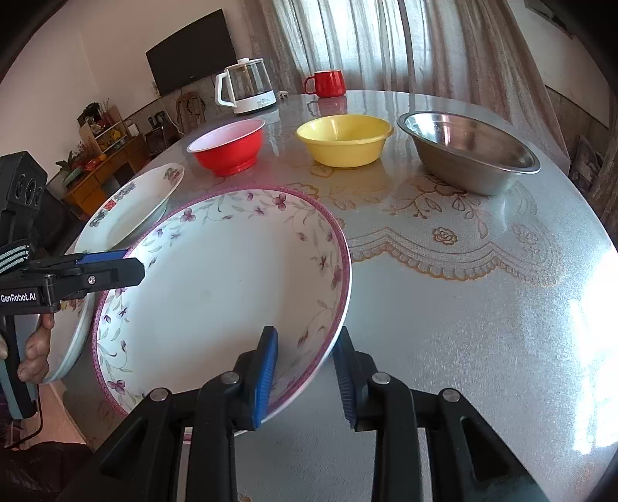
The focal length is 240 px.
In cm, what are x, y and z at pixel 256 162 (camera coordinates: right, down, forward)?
(-6.5, -14.7, 30.0)

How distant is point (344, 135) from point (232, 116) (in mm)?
513

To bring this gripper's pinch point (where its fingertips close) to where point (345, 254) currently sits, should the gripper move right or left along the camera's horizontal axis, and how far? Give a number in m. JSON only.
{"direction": "right", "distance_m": 0.021}

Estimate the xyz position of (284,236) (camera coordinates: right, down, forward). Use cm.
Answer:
(-1.4, -2.4, 17.2)

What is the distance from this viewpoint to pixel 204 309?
156 millimetres

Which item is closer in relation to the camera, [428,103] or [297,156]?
[297,156]

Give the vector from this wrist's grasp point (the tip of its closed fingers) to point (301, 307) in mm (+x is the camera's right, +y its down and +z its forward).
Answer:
(-3, -14, 10)

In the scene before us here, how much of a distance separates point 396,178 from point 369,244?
0.105m

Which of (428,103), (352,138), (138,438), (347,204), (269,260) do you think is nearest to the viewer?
(138,438)

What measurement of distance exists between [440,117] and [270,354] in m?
0.320

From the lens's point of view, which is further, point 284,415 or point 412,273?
point 412,273

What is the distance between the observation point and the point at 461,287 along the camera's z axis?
133 millimetres

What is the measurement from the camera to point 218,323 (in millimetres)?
147

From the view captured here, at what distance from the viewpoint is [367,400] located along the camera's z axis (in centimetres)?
6.9

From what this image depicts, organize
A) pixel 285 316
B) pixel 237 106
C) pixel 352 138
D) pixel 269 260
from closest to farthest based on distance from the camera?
pixel 285 316, pixel 269 260, pixel 352 138, pixel 237 106

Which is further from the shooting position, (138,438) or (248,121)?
(248,121)

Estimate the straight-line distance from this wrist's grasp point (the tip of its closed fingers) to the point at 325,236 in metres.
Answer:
0.061

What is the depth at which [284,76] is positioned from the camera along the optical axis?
137.6cm

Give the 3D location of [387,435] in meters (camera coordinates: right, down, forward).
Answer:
(0.023, 0.045, 0.050)

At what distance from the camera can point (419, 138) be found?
0.174m

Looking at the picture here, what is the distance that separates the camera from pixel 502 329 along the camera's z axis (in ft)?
0.353

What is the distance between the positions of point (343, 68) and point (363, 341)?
1845mm

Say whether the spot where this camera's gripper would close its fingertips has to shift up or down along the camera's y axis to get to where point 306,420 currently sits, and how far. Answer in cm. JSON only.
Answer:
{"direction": "down", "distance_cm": 4.0}

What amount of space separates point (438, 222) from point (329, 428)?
17.2 cm

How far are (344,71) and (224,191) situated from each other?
1.731 m

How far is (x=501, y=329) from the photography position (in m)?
0.108

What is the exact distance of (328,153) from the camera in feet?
0.751
